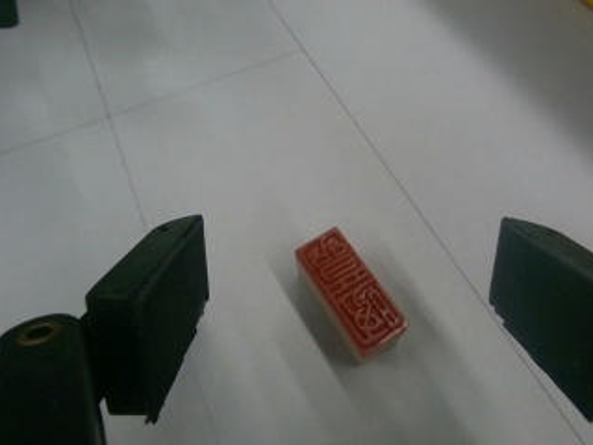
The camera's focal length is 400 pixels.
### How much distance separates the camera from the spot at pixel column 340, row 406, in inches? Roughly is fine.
Maybe 5 in.

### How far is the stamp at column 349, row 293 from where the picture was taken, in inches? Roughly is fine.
It's about 4 in away.

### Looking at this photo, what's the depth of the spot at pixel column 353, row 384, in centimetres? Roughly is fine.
12 cm or so.

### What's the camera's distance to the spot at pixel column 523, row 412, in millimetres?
The depth is 117 mm.

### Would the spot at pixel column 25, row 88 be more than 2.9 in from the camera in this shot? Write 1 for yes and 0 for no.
1

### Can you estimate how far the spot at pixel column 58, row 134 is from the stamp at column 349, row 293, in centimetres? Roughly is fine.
About 14 cm apart.

